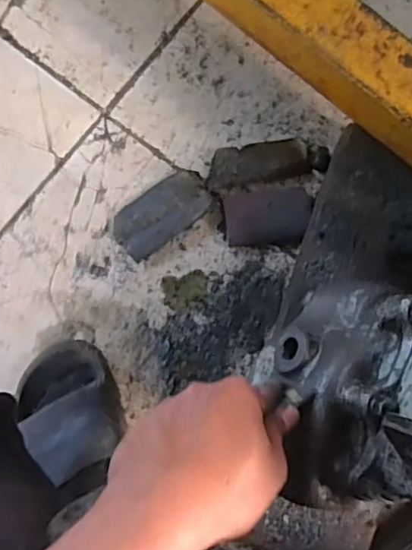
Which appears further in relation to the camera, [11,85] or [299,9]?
[11,85]

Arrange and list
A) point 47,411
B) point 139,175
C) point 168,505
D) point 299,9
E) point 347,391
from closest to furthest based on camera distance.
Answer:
point 168,505 < point 347,391 < point 299,9 < point 47,411 < point 139,175

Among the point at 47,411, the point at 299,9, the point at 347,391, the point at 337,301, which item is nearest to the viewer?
the point at 347,391

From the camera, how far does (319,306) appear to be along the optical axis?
1.651 feet

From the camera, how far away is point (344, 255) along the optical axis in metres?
0.636

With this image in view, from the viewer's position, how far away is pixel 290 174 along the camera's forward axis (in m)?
0.703

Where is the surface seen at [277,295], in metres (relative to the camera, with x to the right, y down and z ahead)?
(0.083, 0.024, 0.689)

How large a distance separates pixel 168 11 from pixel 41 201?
10.58 inches

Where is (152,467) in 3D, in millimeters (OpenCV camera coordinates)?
(-28, 104, 328)

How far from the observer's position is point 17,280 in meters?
0.689

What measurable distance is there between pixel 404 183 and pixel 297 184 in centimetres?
12.7

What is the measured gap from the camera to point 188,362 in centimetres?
68.0

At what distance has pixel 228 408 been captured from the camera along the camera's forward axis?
0.358m

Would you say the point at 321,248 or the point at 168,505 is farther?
the point at 321,248

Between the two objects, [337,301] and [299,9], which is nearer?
[337,301]

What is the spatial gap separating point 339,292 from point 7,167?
414 millimetres

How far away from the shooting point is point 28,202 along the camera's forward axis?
0.700 m

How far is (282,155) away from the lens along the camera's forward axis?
27.64 inches

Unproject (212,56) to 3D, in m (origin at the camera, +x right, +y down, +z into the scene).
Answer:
(0.008, -0.260, 0.718)

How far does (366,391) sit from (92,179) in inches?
16.61

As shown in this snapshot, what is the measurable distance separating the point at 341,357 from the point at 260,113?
37.6 cm

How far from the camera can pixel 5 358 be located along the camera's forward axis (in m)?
0.679
